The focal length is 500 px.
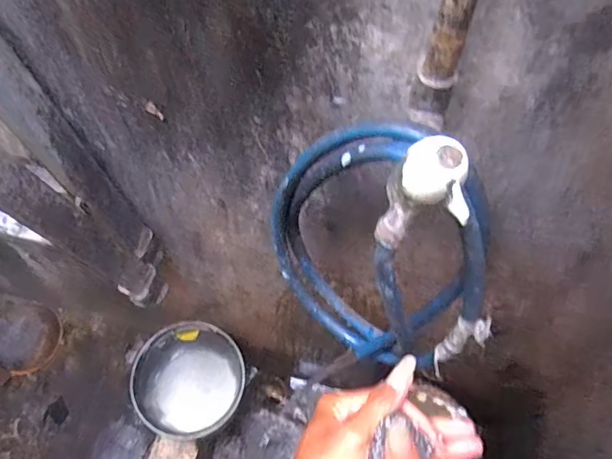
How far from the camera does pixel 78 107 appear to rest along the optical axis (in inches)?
20.65

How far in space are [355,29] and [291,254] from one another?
0.898ft

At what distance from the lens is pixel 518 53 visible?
358 millimetres

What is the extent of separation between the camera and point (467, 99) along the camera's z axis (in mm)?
402

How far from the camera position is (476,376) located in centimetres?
108.1

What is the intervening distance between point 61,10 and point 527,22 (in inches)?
14.59

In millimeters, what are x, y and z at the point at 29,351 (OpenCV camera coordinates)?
(-749, 330, 1326)

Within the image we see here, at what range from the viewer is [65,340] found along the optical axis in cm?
133.7

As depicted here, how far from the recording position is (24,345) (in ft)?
4.356

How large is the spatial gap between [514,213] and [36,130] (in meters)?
0.494

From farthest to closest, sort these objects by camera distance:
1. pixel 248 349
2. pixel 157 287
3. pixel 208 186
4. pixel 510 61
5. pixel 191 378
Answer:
pixel 248 349, pixel 191 378, pixel 157 287, pixel 208 186, pixel 510 61

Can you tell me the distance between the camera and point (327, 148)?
1.366ft

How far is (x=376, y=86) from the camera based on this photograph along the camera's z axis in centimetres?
41.4

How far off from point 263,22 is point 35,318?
1.247 meters

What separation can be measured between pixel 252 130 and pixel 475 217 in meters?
0.233

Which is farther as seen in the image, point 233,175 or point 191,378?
point 191,378

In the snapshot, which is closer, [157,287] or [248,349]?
[157,287]

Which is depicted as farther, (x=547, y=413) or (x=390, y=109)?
(x=547, y=413)

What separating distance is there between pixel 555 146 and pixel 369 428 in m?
0.272

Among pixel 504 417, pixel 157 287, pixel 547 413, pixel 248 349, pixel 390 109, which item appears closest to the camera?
pixel 390 109

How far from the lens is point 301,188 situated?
0.479 meters

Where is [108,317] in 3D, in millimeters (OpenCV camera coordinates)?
(-532, 236, 1329)

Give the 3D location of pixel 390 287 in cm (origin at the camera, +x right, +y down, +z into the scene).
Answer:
(6.4, 4.4, 39.3)
